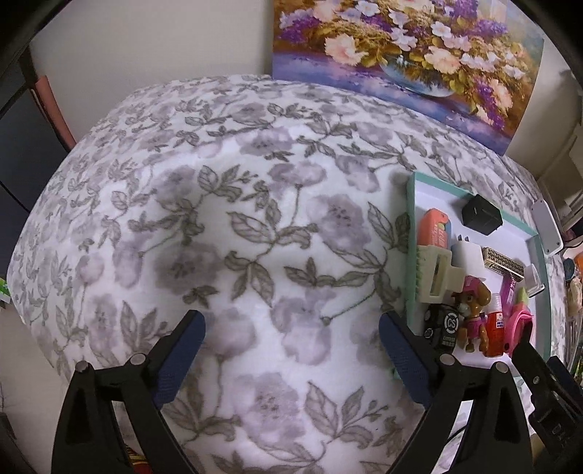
The camera sees the surface at (467, 228) at a depth of 23.1 cm.
In the real scene, the surface at (106, 240) and the surface at (421, 327) are separated by 38.0 cm, point to point.
From the viewpoint of this photo, the surface at (106, 240) is 22.0 cm away.
Seen from the camera, of the surface at (375, 295) and the surface at (179, 156) the further one is the surface at (179, 156).
From the viewpoint of this photo, the surface at (144, 164) is 27.8 cm away.
Straight-line distance, the surface at (375, 295) to the surface at (144, 164): 36.6 cm.
